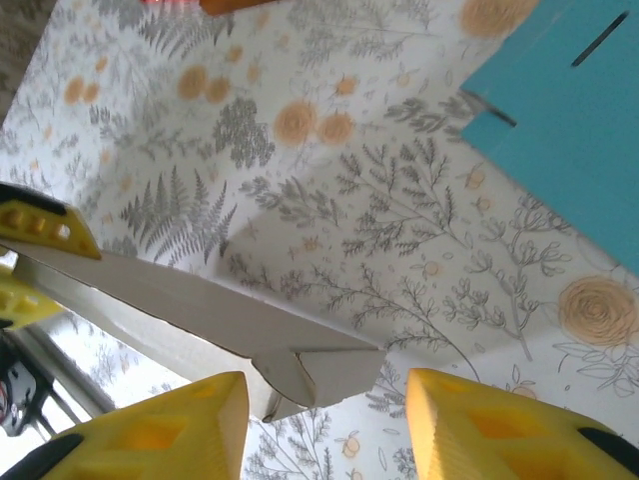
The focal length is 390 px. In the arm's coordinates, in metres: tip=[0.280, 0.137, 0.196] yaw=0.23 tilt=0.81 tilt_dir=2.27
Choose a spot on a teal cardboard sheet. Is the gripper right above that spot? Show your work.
Teal cardboard sheet: pixel (562, 77)
Where the gripper would land: (443, 359)
Gap right in the picture ≈ 0.090 m
Gap up in the picture ≈ 0.165 m
Picture right, in the arm's axes = (cos(yaw), sin(yaw)) = (cos(0.23), sin(0.23)) = (0.974, 0.228)
Picture up, in the arm's axes = (-sin(yaw), cos(yaw)) = (-0.228, 0.974)
Move = gap right × picture right + gap up × picture up = 0.090 × (0.974, 0.228) + 0.165 × (-0.228, 0.974) = (0.050, 0.181) m
Goal = tip + move = (0.280, 0.137) + (0.050, 0.181) = (0.330, 0.318) m
Distance to move = √(0.050² + 0.181²) = 0.188 m
Lined up (within 0.02 m)? 0.188 ≥ 0.02, so no
